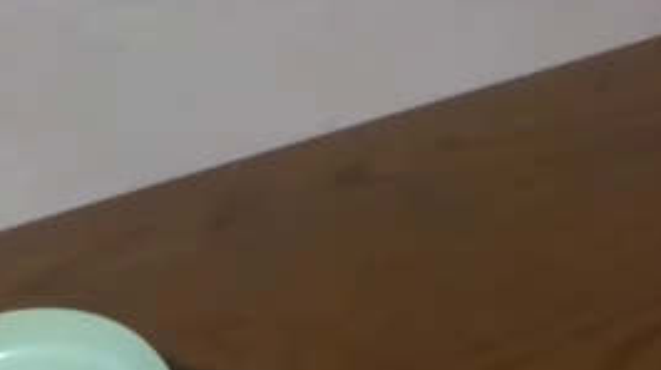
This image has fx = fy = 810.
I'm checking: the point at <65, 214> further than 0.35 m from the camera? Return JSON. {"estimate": true}
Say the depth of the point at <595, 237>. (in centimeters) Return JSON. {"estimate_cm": 44.1}
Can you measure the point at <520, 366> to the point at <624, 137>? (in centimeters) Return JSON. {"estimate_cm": 22.0}
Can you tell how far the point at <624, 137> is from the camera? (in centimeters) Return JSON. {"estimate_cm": 53.0}
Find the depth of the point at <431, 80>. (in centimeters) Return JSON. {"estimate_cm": 62.5}
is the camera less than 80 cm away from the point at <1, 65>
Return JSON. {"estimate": true}
